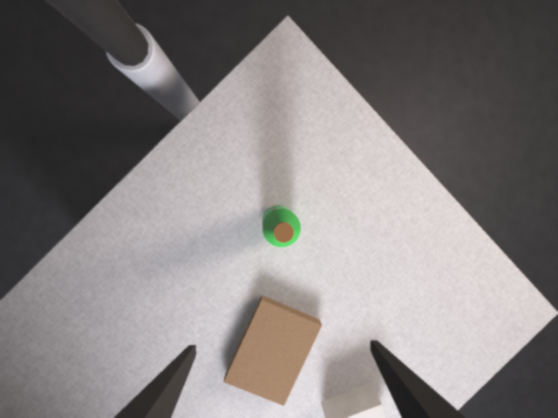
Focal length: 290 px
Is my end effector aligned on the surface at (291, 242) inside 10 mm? No
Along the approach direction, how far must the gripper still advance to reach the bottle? Still 289 mm.
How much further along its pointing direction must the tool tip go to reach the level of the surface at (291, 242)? That'd be 332 mm.
